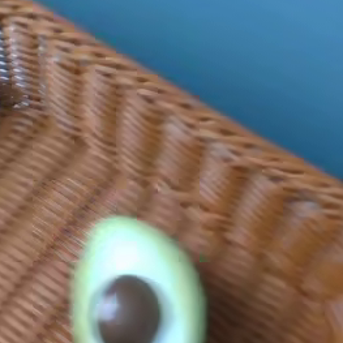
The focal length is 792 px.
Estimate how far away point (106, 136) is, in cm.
45.4
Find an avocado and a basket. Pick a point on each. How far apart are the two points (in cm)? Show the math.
Avocado: at (137, 306), depth ≈ 36.1 cm
Basket: at (330, 236), depth ≈ 39.4 cm
Offset across the image ≈ 9.7 cm
Depth offset = 39.4 - 36.1 = 3.3 cm
Total distance = √(offset across the image² + depth offset²) = √(9.7² + 3.3²) = 10.2 cm
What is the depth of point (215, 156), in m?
0.407
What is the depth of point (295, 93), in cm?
62.5
